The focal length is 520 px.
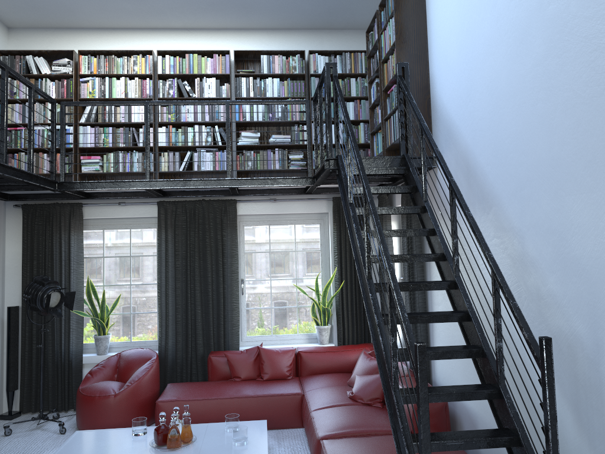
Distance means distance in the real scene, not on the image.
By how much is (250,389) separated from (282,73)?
358cm

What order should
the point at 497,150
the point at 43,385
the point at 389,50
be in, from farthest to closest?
the point at 43,385, the point at 389,50, the point at 497,150

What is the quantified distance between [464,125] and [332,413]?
102 inches

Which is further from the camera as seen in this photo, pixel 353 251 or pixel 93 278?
pixel 93 278

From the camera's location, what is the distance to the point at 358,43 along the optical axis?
6666mm

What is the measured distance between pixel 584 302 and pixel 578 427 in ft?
2.04

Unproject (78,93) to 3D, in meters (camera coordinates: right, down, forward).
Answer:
(-2.59, -1.31, 6.06)

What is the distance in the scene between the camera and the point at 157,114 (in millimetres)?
6099

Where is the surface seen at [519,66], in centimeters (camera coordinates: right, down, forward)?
(126, -81, 303)

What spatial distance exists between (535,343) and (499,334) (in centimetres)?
35

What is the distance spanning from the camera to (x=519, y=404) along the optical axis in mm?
3132

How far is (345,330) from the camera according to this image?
245 inches

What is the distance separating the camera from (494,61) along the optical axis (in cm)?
335

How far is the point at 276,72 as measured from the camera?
628 centimetres

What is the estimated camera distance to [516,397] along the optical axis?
3160 mm

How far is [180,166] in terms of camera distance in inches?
245

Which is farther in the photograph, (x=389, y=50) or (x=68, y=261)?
(x=68, y=261)

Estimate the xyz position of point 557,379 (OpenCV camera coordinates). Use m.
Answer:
(1.32, 0.90, 2.72)

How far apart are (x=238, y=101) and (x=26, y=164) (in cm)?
258

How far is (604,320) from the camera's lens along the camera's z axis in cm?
233

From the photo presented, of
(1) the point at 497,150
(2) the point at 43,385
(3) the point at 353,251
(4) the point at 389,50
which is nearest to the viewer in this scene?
(1) the point at 497,150

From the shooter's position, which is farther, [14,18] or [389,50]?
[14,18]

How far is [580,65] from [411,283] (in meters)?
1.55
